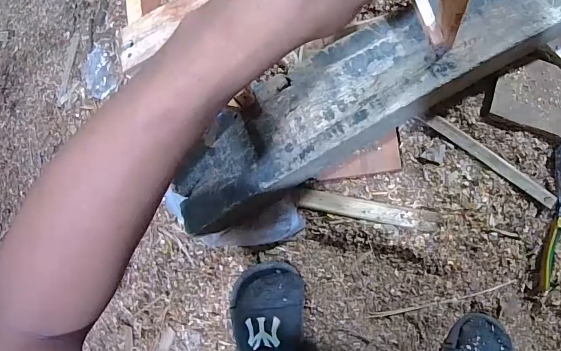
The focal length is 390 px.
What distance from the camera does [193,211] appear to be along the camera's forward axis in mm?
507

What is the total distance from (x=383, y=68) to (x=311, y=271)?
30.3 centimetres

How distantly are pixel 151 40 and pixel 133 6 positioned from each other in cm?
4.8

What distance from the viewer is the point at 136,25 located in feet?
0.803

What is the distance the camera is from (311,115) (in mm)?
453

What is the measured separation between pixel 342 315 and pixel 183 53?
47.4 centimetres

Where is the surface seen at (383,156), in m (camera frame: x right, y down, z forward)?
(0.134, -0.025, 0.499)

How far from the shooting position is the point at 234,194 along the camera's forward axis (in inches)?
18.91

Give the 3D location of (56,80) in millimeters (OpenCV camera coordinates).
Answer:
(-480, -186, 701)

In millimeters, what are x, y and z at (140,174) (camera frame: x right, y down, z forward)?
(-71, 0, 187)

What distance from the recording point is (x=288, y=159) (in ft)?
1.504

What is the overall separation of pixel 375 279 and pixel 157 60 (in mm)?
447

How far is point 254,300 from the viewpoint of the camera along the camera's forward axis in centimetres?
54.3

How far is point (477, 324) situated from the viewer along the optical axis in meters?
0.482

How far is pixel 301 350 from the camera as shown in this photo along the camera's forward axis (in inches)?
21.36

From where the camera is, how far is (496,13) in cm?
38.6
